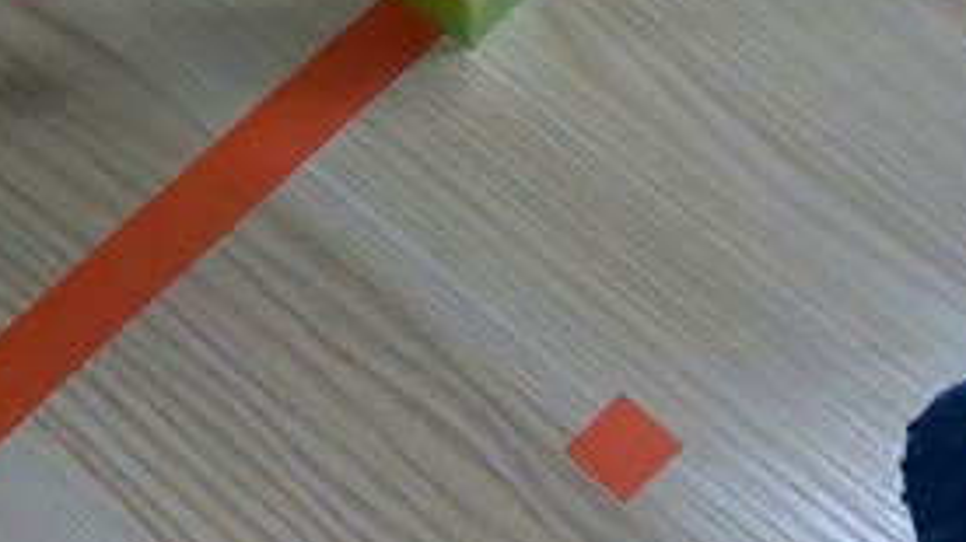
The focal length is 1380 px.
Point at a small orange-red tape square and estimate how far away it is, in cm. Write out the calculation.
Location: (628, 449)
Edge pixels: (594, 477), (654, 418)
Apparent size = √((654 - 594)² + (477 - 418)²) = 84 px
Actual size ≈ 2.0 cm
Distance = focal length × actual size / apparent size = 1380 × 2.0 / 84 = 32.9 cm
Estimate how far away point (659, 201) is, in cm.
33.9
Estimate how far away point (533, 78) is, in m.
0.349
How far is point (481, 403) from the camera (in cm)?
31.8
